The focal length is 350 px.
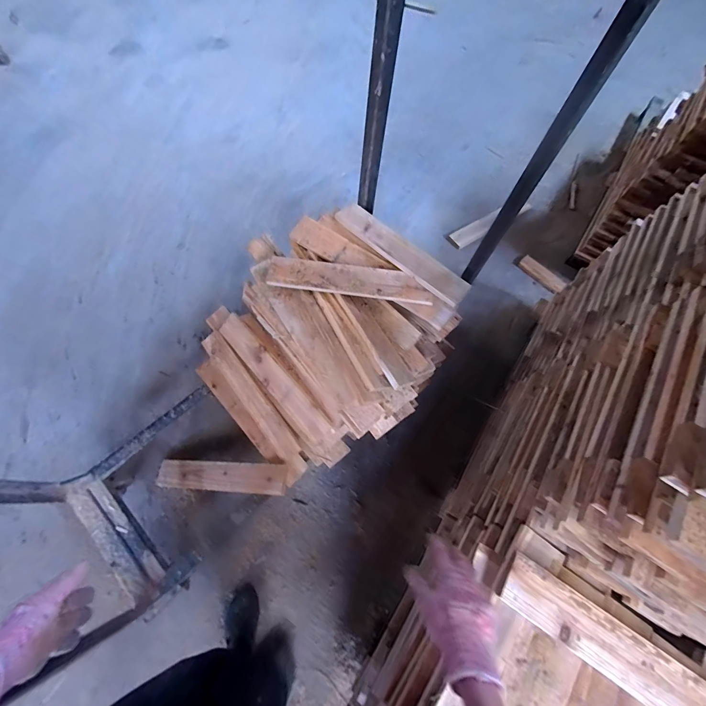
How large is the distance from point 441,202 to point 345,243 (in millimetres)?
1062

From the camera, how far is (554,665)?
0.563 meters

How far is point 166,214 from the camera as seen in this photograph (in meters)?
1.669

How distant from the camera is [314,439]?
3.452 ft

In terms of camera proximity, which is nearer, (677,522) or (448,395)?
(677,522)

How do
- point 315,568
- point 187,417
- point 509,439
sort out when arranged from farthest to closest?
point 187,417 > point 315,568 > point 509,439

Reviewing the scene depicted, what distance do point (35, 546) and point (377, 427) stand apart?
3.847ft

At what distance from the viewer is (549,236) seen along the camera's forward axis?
179.6 cm

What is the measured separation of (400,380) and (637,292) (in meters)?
0.608

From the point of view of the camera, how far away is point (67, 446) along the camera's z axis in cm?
125.6

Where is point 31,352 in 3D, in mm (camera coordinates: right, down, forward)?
(-1255, -1, 1368)

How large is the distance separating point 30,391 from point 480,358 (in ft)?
5.741

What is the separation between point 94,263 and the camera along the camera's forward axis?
153.1cm

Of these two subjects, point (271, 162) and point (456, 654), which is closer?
point (456, 654)

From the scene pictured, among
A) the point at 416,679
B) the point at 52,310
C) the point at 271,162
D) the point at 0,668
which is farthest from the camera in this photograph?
the point at 271,162

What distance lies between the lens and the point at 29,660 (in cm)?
42.0

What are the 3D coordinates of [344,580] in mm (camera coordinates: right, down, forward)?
(-28, 721, 1110)

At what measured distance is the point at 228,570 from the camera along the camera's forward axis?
108.1 centimetres

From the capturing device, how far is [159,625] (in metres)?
1.016

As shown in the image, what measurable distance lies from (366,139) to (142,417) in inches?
48.15

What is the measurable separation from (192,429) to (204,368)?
272mm

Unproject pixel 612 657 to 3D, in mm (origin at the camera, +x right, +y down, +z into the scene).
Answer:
(414, 486, 558)

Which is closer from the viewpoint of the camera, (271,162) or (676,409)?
(676,409)
